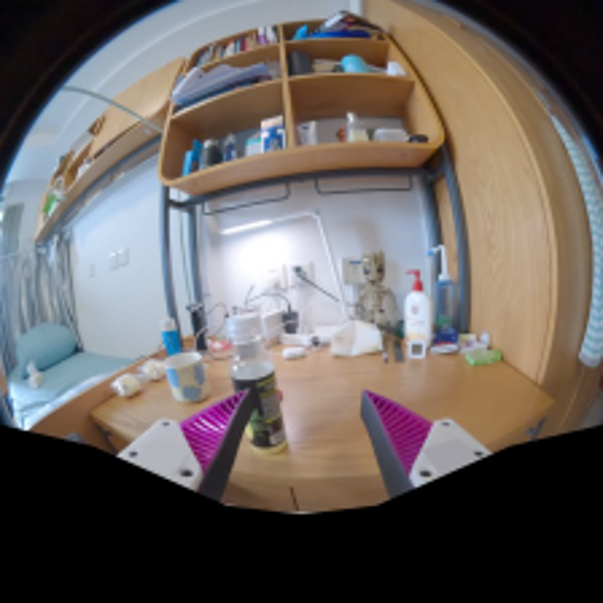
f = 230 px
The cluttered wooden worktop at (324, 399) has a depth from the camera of 38.6 centimetres.
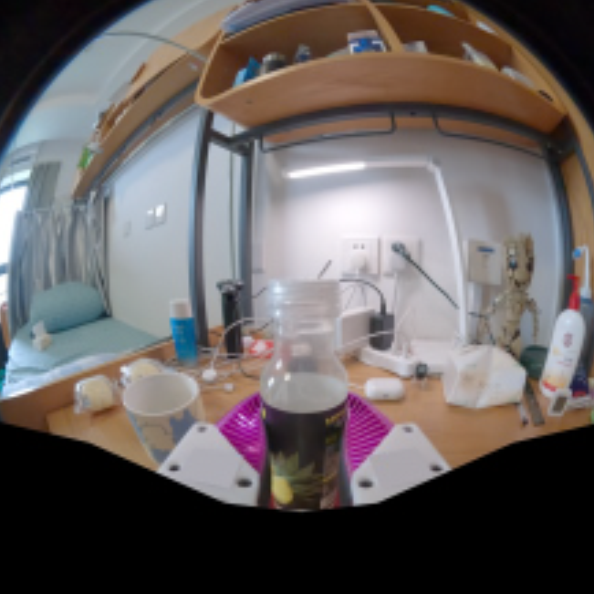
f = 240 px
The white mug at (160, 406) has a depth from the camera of 21.2 centimetres.
